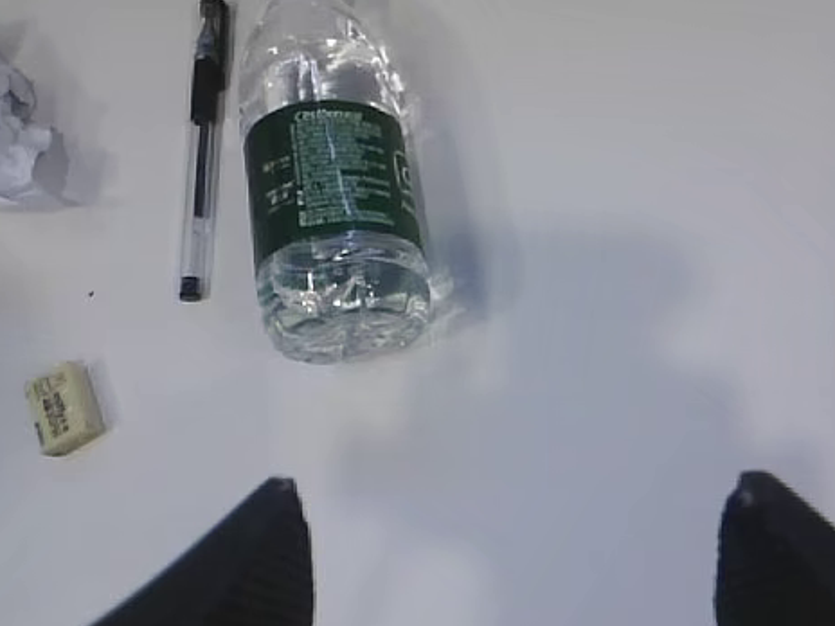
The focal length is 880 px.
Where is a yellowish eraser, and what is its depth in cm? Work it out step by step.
Pixel: (63, 403)
Edge pixels: (53, 371), (76, 449)
Size in pixels = √((76 - 53)² + (449 - 371)²) = 81 px
Physical size ≈ 3.3 cm
Depth = focal length · physical size / size in pixels = 880 · 3.3 / 81 = 35.9 cm
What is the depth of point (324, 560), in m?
0.323
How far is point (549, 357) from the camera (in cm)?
32.8
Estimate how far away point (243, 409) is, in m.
0.349
